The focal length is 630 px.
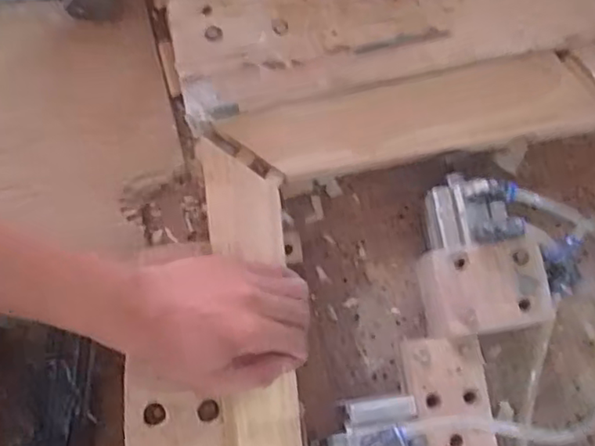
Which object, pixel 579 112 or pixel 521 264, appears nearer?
pixel 521 264

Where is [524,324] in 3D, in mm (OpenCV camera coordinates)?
(163, 72, 444)

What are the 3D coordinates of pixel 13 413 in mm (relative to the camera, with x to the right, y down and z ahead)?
(-215, 144, 484)

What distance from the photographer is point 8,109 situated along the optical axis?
0.538 meters

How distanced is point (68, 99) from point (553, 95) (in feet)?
1.304

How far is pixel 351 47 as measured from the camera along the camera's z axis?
48.2 cm

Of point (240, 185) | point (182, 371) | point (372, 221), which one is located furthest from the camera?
point (372, 221)

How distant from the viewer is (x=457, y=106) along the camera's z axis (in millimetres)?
481

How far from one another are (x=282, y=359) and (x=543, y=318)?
0.187 metres

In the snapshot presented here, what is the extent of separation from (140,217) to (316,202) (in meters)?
0.144

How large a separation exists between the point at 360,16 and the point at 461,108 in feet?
0.346

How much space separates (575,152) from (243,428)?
357mm

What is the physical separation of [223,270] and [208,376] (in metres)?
0.070

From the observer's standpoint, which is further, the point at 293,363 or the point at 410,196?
the point at 410,196

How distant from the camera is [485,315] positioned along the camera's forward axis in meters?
0.432

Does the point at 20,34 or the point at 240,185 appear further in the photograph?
the point at 20,34

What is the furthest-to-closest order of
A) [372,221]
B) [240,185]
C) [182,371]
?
[372,221], [240,185], [182,371]

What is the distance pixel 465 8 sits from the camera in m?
0.486

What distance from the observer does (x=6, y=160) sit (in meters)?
0.520

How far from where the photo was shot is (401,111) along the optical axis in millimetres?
482

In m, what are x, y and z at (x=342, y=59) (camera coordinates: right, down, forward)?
(0.035, -0.126, 0.481)

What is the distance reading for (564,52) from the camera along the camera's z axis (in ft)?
1.640

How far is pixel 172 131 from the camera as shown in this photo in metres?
0.526
